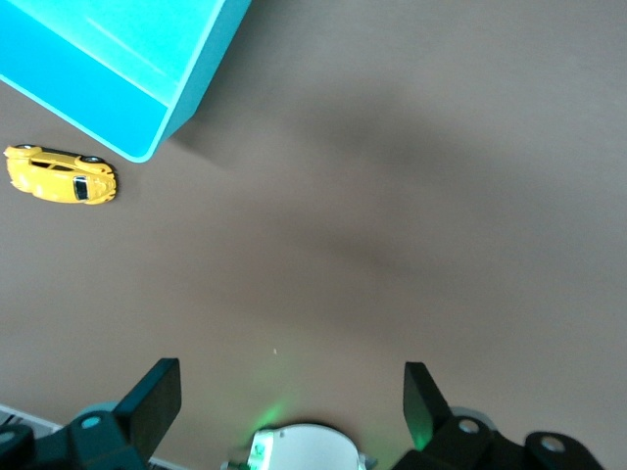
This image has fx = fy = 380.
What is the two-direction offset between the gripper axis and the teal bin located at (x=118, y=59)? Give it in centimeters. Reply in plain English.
In the tool frame, pointing the fingers straight at the teal bin located at (x=118, y=59) calls for a shift of 16.6 cm to the left and 20.7 cm up.
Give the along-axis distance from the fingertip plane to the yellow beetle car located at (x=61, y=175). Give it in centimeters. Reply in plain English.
Only counting the approach direction, the yellow beetle car located at (x=61, y=175) is forward of the fingertip plane by 20.8 cm.
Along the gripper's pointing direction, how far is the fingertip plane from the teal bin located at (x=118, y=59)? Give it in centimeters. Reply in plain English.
Moving straight along its axis, the tool tip reaches the level of the teal bin located at (x=118, y=59) after 18.9 cm.
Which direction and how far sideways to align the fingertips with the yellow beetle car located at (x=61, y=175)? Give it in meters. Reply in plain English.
Seen from the wrist camera, the yellow beetle car located at (x=61, y=175) is offset from the fingertips by 0.236 m to the left.
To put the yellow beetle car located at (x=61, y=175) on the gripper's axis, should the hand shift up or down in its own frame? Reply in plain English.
In the gripper's frame, pointing straight at the yellow beetle car located at (x=61, y=175) requires the gripper to move up.
